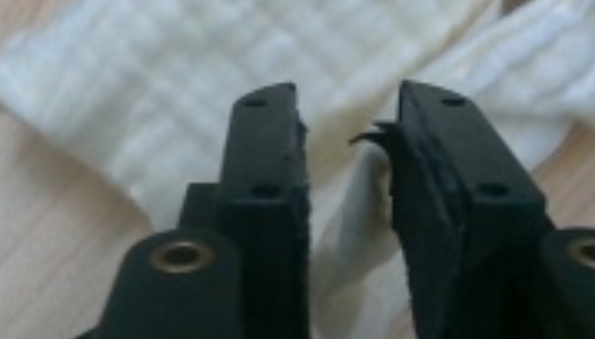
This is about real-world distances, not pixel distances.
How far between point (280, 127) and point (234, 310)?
0.116 feet

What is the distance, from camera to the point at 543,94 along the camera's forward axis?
0.448ft

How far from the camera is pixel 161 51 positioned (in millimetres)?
132

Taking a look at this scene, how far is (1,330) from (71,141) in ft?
0.126

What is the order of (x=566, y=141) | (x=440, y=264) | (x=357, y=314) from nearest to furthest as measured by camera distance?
(x=440, y=264), (x=357, y=314), (x=566, y=141)

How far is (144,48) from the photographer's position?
13.0 centimetres

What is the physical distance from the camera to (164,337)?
64mm

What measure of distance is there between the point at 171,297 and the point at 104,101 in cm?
6.9

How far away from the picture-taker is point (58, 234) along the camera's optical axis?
0.142 meters

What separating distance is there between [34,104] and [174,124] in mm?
25

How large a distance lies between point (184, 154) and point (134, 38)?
0.023m

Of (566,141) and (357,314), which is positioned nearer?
(357,314)

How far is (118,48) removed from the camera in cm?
12.9

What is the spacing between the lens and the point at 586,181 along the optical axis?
0.153 meters

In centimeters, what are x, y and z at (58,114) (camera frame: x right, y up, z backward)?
(-4.2, 1.0, -12.7)

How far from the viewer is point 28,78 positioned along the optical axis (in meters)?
0.127

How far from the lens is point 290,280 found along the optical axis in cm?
8.3

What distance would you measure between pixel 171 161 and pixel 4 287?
41mm

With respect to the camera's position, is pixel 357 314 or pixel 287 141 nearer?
pixel 287 141

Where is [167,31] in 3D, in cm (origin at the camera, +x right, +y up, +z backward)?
(-2.4, 2.5, -13.1)

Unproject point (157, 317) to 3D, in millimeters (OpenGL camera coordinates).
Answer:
(-13, -14, -66)

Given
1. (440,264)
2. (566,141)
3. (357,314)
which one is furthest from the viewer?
(566,141)
